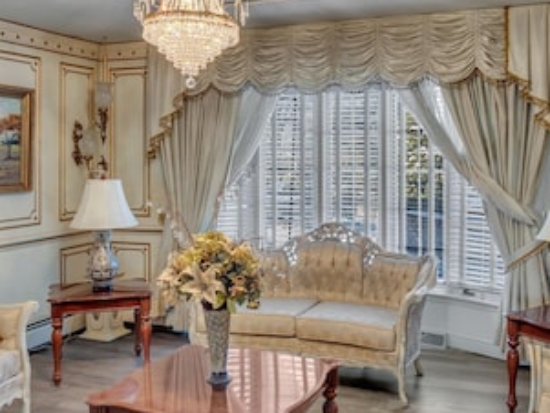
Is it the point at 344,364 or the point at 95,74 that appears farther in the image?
the point at 95,74

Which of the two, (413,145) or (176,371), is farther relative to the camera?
(413,145)

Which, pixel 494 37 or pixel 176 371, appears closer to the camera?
pixel 176 371

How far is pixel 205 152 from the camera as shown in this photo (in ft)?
17.0

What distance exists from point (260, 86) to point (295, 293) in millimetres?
1583

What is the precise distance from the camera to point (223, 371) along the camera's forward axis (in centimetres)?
314

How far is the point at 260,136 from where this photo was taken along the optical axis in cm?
508

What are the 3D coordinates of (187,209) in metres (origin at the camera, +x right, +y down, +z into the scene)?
(-0.71, 0.01, 5.27)

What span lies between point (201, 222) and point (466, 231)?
207 cm

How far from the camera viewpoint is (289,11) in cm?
434

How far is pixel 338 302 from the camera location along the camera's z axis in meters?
4.53

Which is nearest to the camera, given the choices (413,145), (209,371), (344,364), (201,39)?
(201,39)

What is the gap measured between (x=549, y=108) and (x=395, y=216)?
1394mm

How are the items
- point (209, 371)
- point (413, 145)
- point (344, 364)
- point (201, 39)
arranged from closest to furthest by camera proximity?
point (201, 39) → point (209, 371) → point (344, 364) → point (413, 145)

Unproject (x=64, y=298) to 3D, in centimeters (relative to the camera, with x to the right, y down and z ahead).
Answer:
(-137, 59, 436)

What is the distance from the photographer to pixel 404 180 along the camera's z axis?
4832 millimetres

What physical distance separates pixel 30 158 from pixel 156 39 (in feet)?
8.32

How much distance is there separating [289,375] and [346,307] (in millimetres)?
1198

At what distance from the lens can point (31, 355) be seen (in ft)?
16.3

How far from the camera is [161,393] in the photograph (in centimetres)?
301

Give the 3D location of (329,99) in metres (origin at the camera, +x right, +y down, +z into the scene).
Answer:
(0.44, -0.86, 5.01)

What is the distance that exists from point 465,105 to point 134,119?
2.79 metres

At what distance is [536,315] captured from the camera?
3595mm
